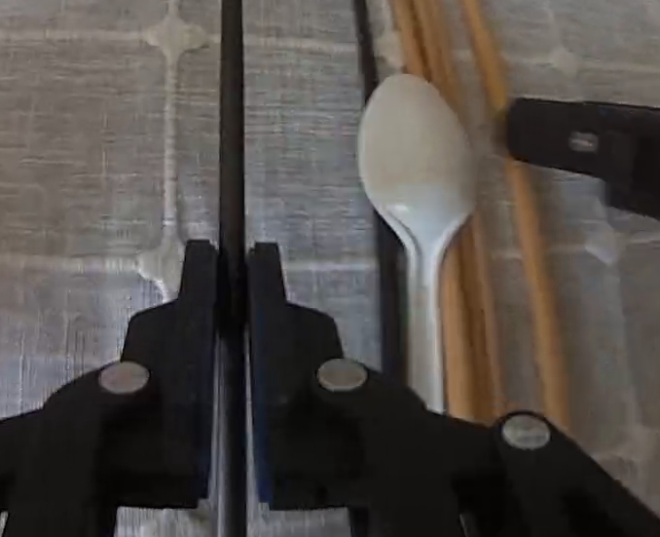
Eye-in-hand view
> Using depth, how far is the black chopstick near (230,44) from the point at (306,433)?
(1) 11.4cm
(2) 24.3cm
1
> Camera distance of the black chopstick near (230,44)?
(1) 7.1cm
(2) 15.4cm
2
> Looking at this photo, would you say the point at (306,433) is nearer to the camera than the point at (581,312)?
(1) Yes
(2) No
1
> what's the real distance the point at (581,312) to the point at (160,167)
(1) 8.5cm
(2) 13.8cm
2
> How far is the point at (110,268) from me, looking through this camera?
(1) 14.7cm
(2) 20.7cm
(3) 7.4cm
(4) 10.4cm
1
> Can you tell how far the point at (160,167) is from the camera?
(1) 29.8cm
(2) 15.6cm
2
